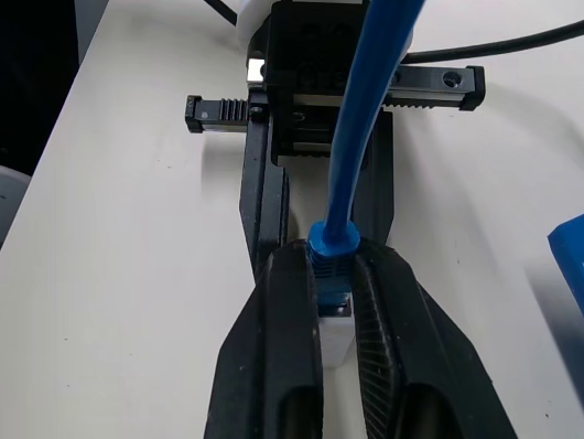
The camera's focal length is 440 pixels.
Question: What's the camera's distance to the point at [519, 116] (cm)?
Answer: 20.2 cm

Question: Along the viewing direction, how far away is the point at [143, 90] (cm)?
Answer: 20.3 cm

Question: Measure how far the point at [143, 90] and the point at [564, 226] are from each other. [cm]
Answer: 17.9 cm

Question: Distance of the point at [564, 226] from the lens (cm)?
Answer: 12.5 cm

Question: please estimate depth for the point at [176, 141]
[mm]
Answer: 185 mm

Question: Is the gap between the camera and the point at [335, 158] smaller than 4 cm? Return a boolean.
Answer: False

